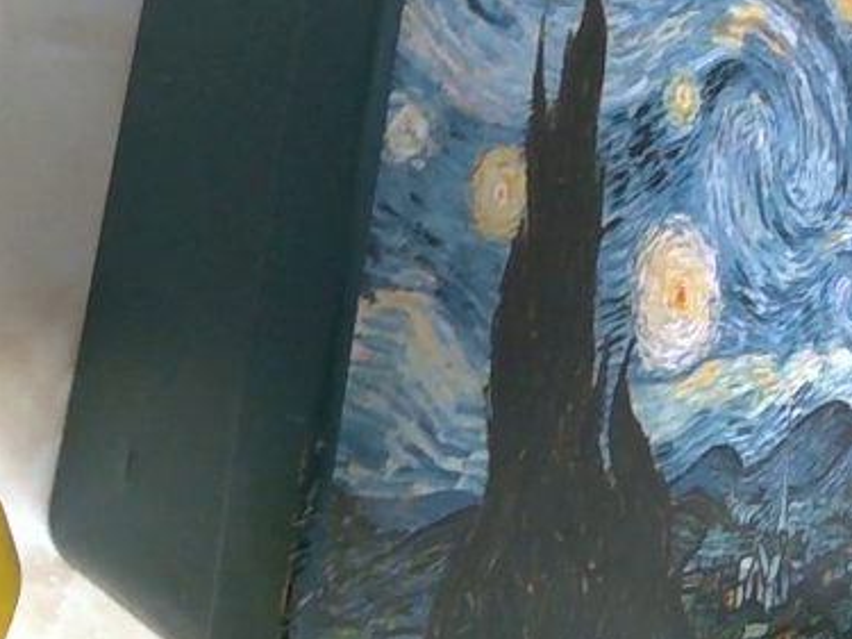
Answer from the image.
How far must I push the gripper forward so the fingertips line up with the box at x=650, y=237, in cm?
4.7 centimeters
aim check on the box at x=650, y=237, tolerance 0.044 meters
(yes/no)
Yes
